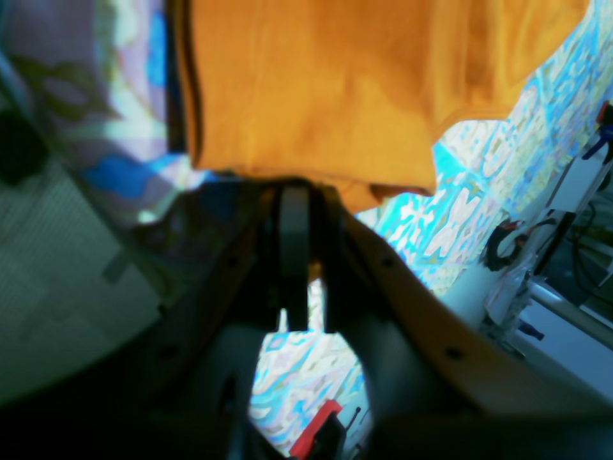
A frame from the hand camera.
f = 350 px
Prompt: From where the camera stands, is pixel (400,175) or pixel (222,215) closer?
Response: pixel (222,215)

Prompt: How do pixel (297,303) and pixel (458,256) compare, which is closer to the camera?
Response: pixel (297,303)

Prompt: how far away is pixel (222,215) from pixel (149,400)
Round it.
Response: about 0.06 meters

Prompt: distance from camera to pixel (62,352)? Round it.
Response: about 0.89 meters

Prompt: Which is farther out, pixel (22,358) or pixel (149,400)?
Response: pixel (22,358)

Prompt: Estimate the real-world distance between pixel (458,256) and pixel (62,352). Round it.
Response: about 0.99 meters

